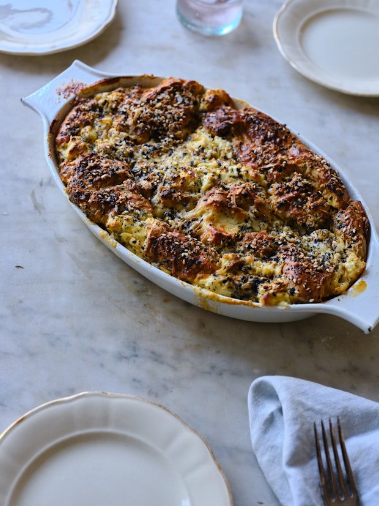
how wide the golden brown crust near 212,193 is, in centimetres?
Width-wise, the golden brown crust near 212,193 comes in at 16.4 centimetres.
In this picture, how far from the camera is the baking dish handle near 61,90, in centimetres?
The depth of the baking dish handle near 61,90 is 80.0 centimetres.
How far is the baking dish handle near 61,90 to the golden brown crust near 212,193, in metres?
The straight-line distance between the baking dish handle near 61,90 and the golden brown crust near 212,193 is 0.195 metres.
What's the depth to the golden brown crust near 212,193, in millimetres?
In camera coordinates, the golden brown crust near 212,193 has a depth of 726 millimetres.
